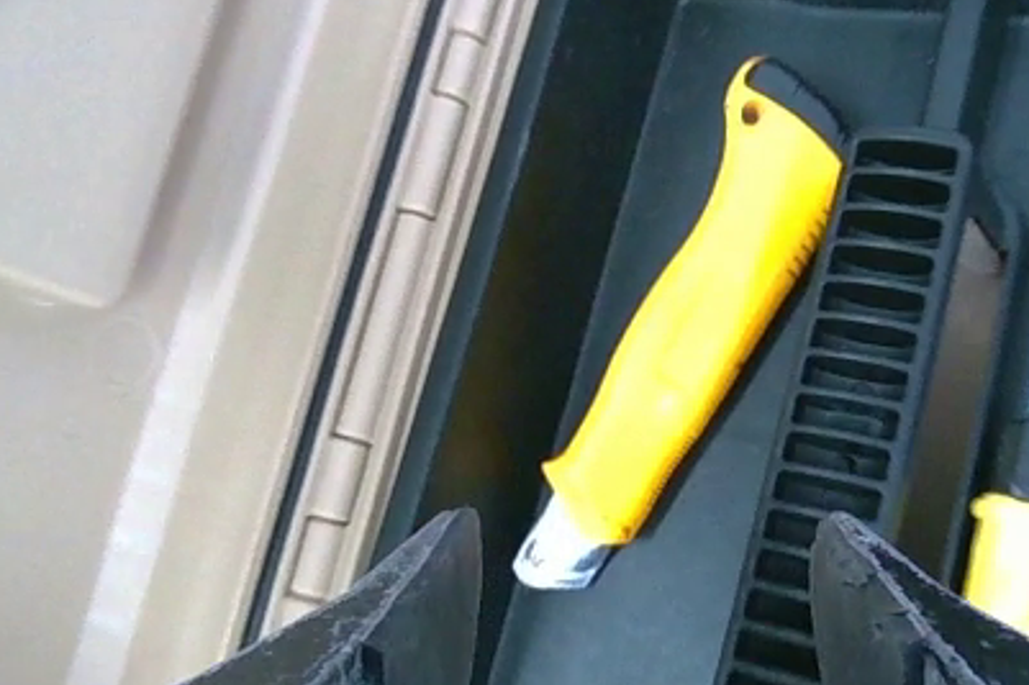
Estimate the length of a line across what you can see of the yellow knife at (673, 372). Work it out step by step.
Real size ≈ 13.9 cm
Endpoints: (568, 589), (809, 92)
Size in pixels = √((809 - 568)² + (589 - 92)²) = 552 px
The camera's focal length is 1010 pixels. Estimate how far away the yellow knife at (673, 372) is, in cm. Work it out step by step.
Depth = focal length × real size / size in pixels = 1010 × 13.9 / 552 = 25.4 cm
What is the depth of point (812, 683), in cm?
18.8
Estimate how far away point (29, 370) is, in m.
0.21
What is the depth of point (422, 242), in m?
0.25
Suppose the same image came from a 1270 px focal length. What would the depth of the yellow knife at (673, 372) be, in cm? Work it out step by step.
Depth = focal length × real size / size in pixels = 1270 × 13.9 / 552 = 32.0 cm
